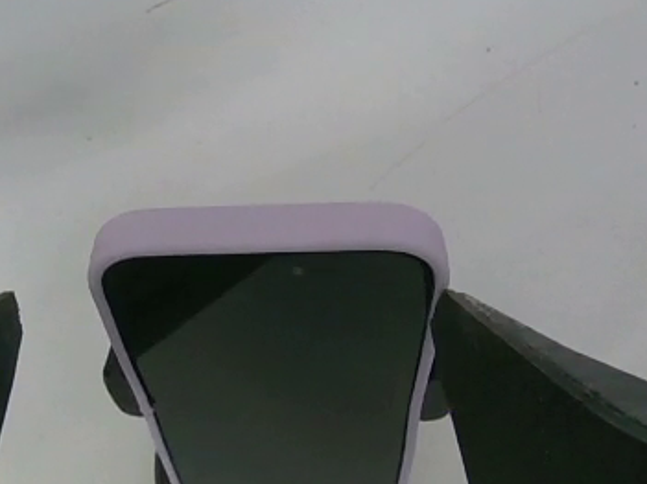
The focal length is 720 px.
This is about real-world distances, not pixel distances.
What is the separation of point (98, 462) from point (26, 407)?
0.050m

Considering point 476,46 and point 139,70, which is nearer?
point 139,70

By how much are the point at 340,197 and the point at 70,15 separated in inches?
9.25

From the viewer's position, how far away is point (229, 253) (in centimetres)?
14.0

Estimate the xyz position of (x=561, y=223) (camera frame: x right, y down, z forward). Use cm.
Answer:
(14.5, -1.2, 46.8)

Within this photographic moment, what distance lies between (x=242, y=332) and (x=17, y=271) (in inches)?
11.42

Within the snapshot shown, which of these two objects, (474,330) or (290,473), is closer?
(474,330)

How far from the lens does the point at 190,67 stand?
19.11 inches

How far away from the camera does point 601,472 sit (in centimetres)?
8.8

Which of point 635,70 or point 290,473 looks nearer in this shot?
point 290,473

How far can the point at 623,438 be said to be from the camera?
3.27 inches

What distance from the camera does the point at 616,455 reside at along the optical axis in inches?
3.34

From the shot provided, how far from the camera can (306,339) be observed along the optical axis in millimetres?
165

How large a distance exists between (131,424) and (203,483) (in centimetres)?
16.2

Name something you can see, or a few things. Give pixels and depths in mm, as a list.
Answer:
- phone (273, 356): 170 mm

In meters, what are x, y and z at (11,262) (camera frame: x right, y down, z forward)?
(-0.183, 0.012, 0.406)

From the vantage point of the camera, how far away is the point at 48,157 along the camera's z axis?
1.442 ft

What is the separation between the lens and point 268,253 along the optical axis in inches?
5.55
